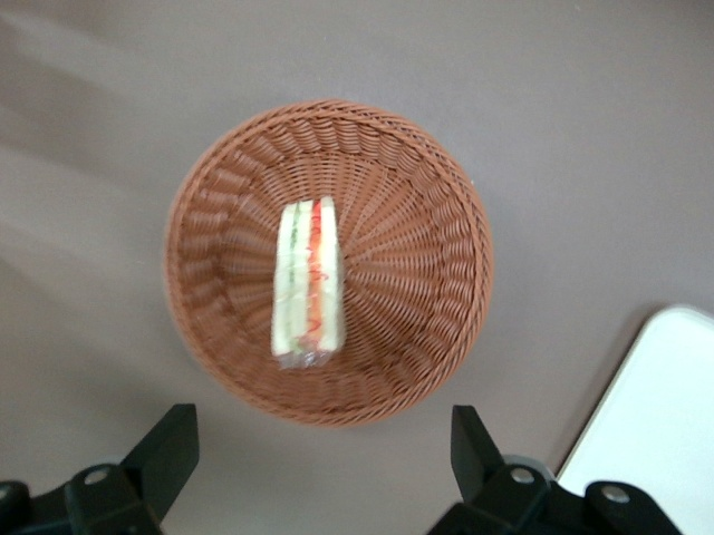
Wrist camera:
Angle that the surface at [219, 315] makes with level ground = 52°
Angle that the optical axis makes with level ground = 81°
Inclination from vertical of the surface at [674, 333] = 90°
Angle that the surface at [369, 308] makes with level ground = 4°
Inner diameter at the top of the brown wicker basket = 27 cm
